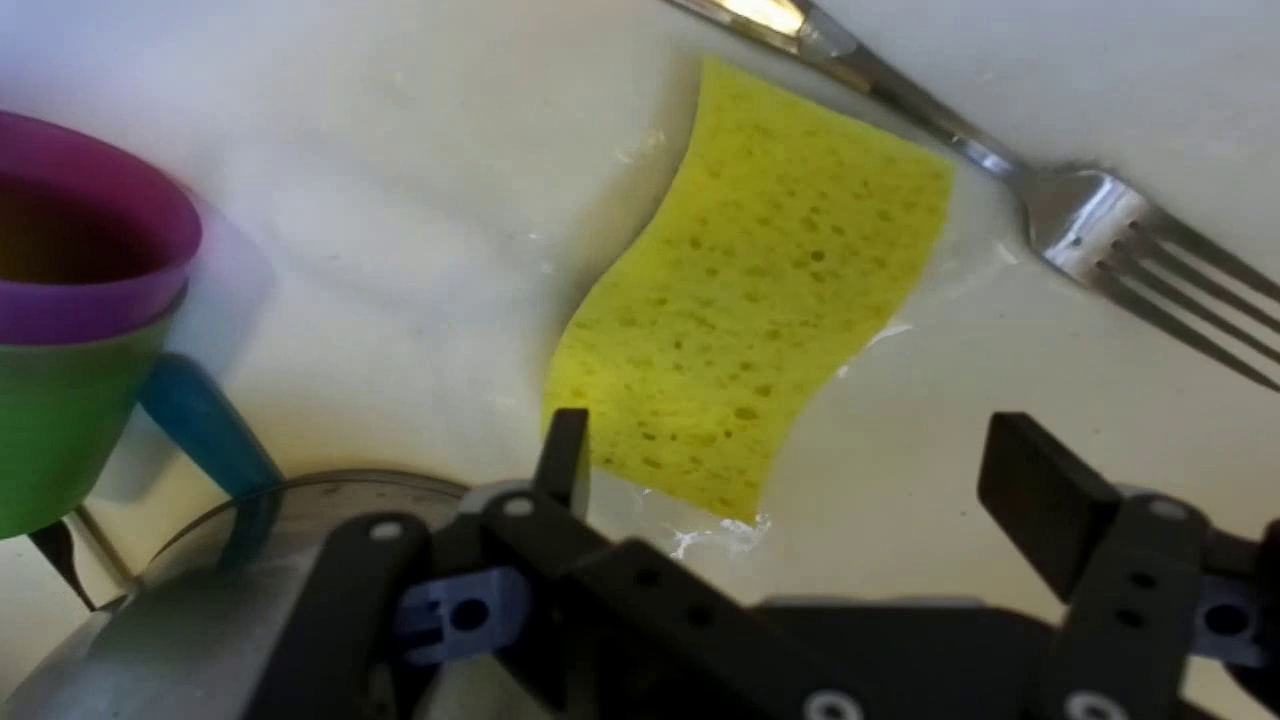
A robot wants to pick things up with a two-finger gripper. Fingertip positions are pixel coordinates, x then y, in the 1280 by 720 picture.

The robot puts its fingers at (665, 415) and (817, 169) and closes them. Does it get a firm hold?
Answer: No

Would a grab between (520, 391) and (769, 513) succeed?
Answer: No

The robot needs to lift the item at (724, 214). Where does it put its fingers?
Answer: [[595, 227], [864, 373]]

